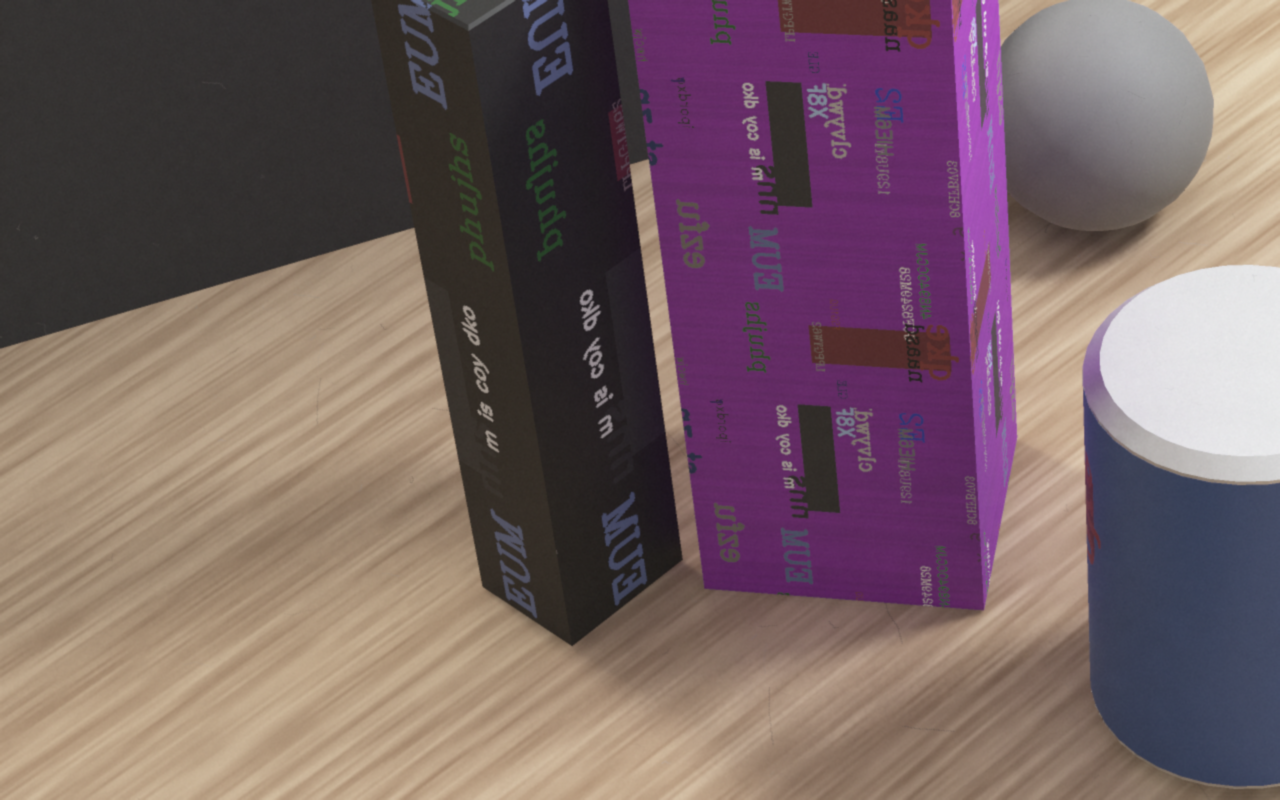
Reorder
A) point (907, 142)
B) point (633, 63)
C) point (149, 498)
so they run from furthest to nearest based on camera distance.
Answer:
point (633, 63) → point (149, 498) → point (907, 142)

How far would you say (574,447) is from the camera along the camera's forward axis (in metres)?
0.861

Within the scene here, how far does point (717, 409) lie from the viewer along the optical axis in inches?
33.98

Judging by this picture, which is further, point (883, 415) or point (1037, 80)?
point (1037, 80)

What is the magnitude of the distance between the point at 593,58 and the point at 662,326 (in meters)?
0.197

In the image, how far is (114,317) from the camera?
101.9 centimetres

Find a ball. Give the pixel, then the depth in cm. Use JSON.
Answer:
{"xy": [1102, 113], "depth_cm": 95.5}

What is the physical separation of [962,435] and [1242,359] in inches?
3.41

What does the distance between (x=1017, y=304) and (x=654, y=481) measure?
14.4 centimetres

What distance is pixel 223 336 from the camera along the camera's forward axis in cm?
100.7

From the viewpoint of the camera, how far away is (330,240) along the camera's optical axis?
102.8cm

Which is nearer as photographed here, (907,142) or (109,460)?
(907,142)

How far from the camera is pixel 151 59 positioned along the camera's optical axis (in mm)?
969

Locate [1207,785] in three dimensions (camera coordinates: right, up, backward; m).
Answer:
(0.137, -0.093, -0.836)

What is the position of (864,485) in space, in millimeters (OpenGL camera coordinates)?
(56, -22, -870)

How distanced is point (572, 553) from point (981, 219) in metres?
0.136

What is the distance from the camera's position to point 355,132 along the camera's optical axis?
1.007 metres

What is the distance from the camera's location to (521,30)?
0.780 metres
